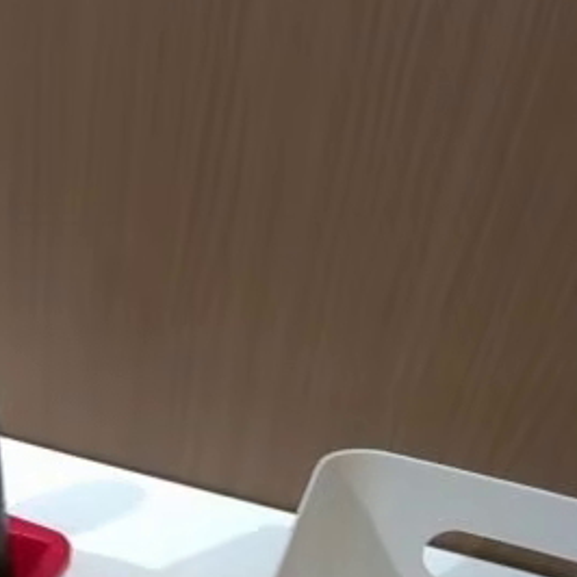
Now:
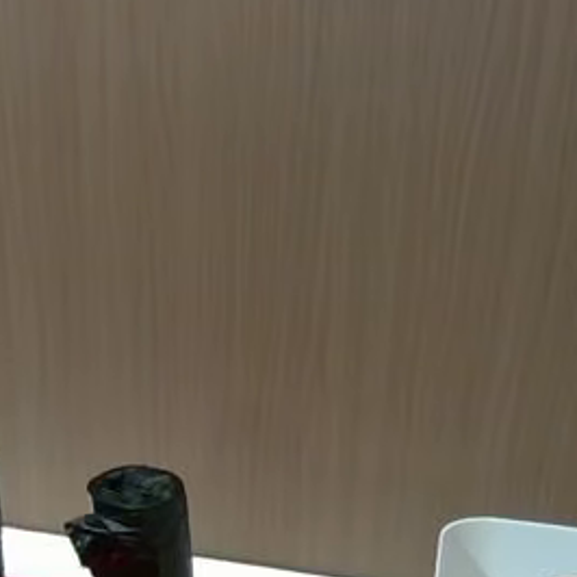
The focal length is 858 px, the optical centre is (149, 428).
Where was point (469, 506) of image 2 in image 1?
[373, 426]
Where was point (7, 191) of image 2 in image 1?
out of view
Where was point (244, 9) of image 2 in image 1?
out of view
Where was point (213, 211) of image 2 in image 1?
[113, 43]
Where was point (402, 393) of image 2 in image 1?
[313, 292]
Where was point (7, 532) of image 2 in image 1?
out of view
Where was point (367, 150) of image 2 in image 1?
out of view
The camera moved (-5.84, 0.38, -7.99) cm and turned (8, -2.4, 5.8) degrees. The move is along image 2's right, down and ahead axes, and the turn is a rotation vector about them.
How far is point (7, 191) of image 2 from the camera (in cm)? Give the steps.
Same point in image 1: out of view, so can't triangulate
Depth ≈ 59.5 cm
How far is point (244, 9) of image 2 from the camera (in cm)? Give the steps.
Same point in image 1: out of view, so can't triangulate
Depth ≈ 50.8 cm
